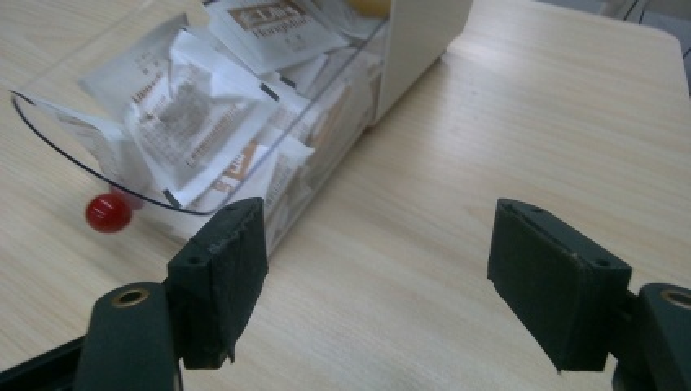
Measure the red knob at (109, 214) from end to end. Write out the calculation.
Physical span ≈ 1.7 cm
Endpoints: (109, 193), (109, 232)
Apparent span = 232 - 193 = 39 px
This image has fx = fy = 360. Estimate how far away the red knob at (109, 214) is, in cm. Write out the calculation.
Depth = focal length * physical span / apparent span = 360 * 1.7 / 39 = 15.7 cm
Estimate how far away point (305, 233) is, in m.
0.19
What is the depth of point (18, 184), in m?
0.20
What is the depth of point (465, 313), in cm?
16.5
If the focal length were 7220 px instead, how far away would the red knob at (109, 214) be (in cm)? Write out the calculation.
Depth = focal length * physical span / apparent span = 7220 * 1.7 / 39 = 314.7 cm
